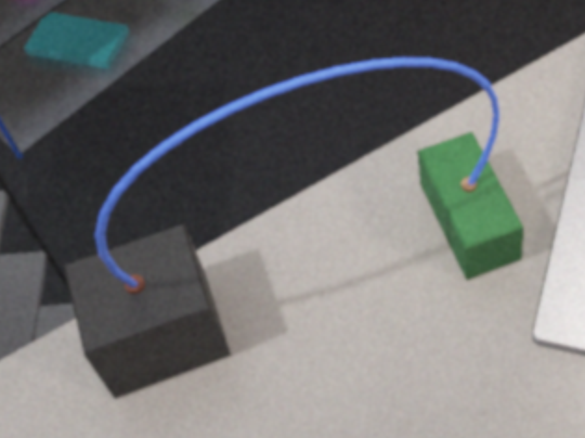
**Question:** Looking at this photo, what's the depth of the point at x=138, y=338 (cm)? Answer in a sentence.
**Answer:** The point at x=138, y=338 appears at a camera distance of 89.4 centimeters.

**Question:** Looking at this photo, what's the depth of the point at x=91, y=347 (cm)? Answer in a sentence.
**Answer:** The point at x=91, y=347 appears at a camera distance of 89.0 centimeters.

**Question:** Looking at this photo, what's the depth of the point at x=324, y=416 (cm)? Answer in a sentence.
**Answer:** The point at x=324, y=416 appears at a camera distance of 92.5 centimeters.

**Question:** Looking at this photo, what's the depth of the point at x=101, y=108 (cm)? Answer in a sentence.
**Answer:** The point at x=101, y=108 appears at a camera distance of 224.9 centimeters.

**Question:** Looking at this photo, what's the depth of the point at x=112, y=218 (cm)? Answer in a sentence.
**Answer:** The point at x=112, y=218 appears at a camera distance of 210.0 centimeters.

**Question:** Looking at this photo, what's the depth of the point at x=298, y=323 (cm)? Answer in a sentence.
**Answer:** The point at x=298, y=323 appears at a camera distance of 97.5 centimeters.

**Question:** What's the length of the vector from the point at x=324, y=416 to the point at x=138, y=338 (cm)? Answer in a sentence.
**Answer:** Taking depth into account, the point at x=324, y=416 and the point at x=138, y=338 are 16.7 centimeters apart.

